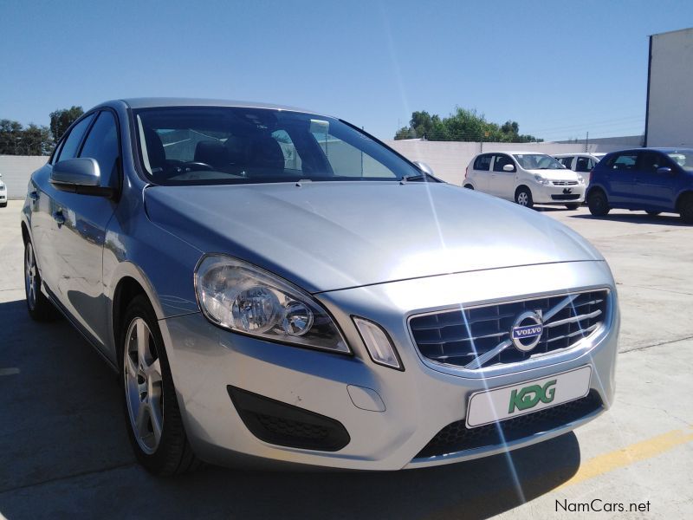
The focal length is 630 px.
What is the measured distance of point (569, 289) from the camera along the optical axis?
2.17 metres

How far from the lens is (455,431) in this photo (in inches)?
75.9

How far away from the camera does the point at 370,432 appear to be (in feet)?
5.96

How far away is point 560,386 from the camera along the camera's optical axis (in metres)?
2.10

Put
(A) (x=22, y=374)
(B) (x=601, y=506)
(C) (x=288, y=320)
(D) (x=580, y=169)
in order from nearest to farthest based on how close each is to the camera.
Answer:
(C) (x=288, y=320) → (B) (x=601, y=506) → (A) (x=22, y=374) → (D) (x=580, y=169)

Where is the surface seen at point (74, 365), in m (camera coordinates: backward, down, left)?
(-3.71, 0.62, 1.59)

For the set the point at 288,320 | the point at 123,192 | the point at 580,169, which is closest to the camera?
the point at 288,320

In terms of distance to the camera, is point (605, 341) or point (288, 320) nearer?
point (288, 320)

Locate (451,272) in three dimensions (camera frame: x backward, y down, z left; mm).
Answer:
(-2027, 40, -337)

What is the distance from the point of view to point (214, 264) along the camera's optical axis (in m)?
2.01

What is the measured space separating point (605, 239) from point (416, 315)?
9020 mm

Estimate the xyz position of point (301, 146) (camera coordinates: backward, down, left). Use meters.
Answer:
(-3.45, -0.62, 0.25)

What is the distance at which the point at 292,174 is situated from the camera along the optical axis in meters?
3.11

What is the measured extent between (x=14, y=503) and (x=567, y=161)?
2012cm

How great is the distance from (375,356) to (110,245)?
136 centimetres

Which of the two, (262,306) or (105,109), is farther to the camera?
(105,109)

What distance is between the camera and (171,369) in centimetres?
208

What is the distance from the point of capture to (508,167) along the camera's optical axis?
16172mm

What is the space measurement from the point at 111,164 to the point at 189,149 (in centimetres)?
37

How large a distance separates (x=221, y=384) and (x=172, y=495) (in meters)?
0.63

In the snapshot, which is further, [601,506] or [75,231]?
[75,231]

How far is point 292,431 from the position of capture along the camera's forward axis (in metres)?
1.89

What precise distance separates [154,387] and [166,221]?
61 centimetres
